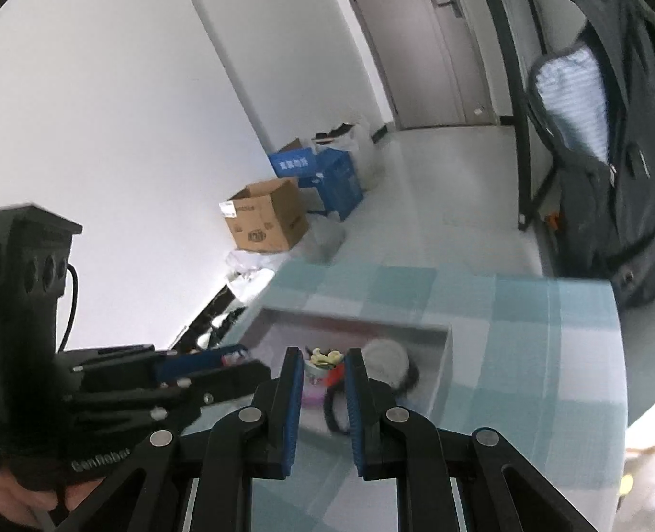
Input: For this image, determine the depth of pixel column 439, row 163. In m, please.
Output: About 1.53 m.
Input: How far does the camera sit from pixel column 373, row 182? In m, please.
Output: About 1.54 m.
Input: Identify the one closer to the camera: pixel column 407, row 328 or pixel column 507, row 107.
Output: Pixel column 407, row 328.
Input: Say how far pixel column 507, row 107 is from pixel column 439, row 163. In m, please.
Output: About 0.92 m.
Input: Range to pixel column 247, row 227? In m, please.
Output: About 1.06 m.
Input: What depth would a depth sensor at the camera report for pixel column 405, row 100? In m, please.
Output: About 2.08 m.
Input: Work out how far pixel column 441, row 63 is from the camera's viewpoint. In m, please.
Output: About 1.70 m.
